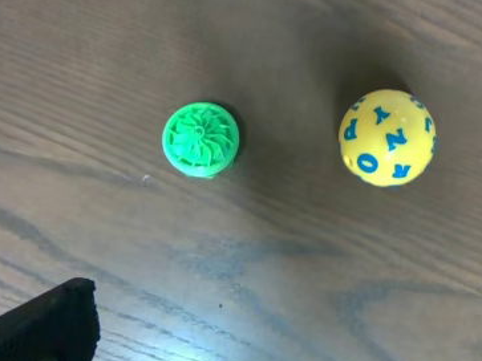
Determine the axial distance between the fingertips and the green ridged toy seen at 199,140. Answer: Roughly 19.2 centimetres.
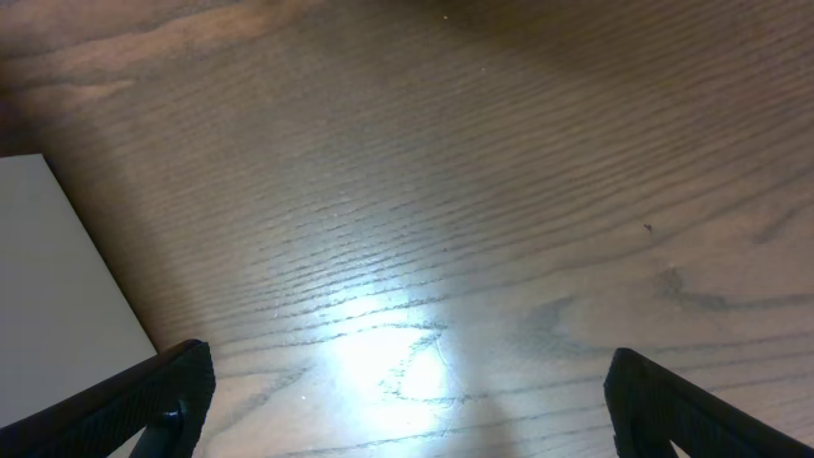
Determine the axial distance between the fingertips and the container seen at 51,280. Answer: Roughly 9.8 centimetres.
